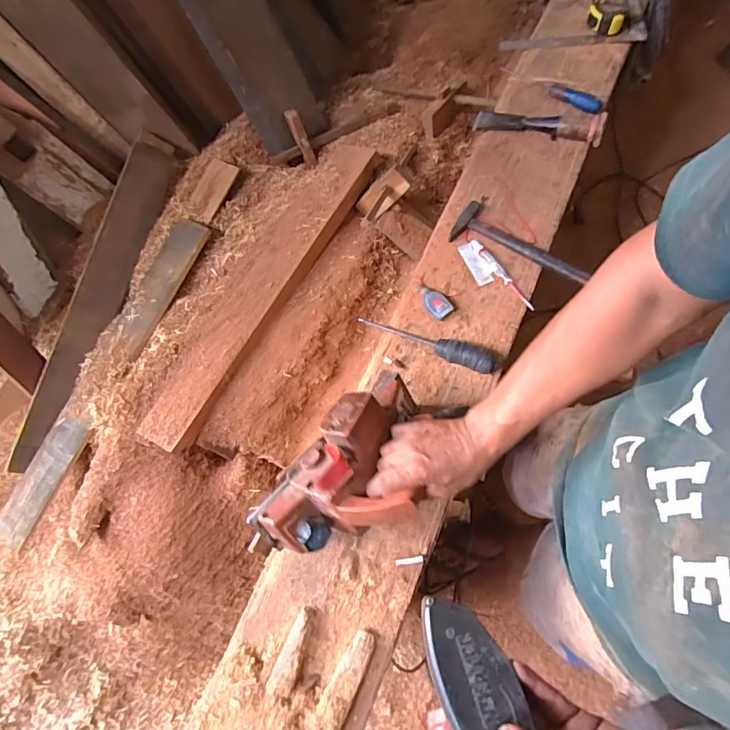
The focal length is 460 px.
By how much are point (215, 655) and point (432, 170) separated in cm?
127.0

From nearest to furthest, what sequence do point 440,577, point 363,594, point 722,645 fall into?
1. point 722,645
2. point 363,594
3. point 440,577

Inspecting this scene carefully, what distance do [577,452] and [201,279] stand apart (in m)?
0.83

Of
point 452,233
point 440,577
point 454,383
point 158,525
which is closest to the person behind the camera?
point 454,383

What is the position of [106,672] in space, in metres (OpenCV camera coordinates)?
(-0.617, 0.735, 1.093)

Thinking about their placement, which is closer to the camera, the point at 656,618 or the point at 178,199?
the point at 656,618

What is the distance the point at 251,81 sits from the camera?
99.8cm

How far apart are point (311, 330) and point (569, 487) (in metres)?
0.56

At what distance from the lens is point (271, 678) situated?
0.59 metres

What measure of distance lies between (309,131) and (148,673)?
136.0 centimetres

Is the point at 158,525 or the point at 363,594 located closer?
the point at 363,594

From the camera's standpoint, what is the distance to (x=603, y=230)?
1743 millimetres

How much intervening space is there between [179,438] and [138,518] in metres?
0.23

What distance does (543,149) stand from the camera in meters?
0.90

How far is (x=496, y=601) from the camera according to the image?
117.2cm

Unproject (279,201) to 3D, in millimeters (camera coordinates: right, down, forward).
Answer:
(-198, -377, 1056)

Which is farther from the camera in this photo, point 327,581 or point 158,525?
point 158,525

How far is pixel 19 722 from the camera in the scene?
3.578ft

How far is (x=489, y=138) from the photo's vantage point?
2.990 feet

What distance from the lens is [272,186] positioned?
109.8 cm

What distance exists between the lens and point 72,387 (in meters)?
1.01

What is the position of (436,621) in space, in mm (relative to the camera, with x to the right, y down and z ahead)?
(58, 208, 371)

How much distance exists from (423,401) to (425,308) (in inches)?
6.47
